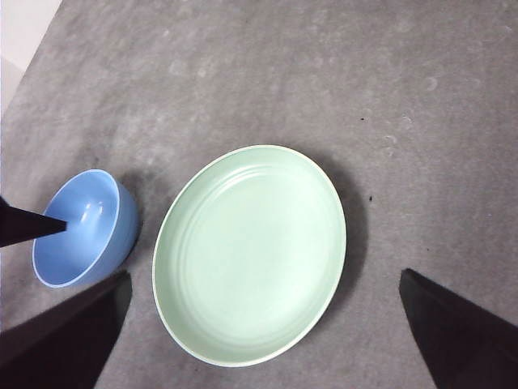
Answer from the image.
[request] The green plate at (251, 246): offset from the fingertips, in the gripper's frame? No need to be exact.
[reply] left by 1 inch, then down by 4 inches, then forward by 8 inches
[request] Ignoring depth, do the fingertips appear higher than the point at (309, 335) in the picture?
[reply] yes
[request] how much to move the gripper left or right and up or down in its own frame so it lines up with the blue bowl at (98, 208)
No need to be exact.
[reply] left by 8 inches, then down by 4 inches
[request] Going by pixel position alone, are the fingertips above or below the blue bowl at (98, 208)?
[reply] below
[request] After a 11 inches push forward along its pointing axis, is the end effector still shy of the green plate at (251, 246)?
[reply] no
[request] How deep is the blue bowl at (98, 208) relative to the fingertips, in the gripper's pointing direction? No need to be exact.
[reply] around 13 inches
